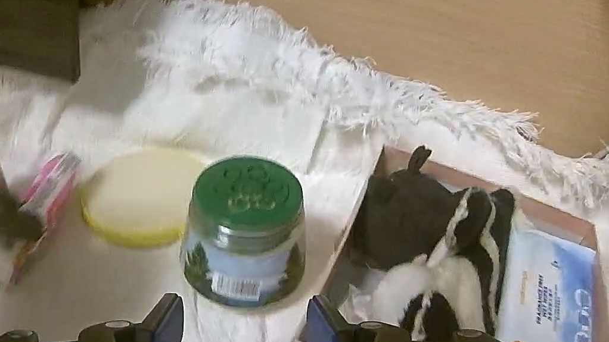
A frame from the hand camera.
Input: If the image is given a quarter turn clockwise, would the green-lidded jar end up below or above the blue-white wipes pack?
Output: above
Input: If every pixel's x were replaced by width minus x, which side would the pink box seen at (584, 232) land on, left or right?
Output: left
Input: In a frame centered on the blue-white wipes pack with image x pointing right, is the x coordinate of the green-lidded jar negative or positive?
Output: negative
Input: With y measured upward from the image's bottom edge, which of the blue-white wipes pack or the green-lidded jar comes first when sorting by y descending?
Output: the green-lidded jar
